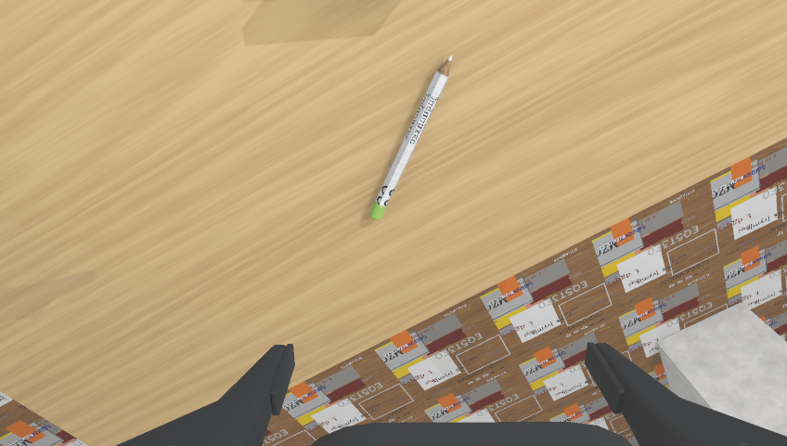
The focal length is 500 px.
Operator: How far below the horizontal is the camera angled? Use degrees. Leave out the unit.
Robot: 57
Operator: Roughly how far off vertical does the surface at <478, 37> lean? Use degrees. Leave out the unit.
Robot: 90
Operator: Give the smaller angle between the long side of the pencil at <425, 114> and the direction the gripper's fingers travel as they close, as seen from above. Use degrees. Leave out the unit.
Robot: 65
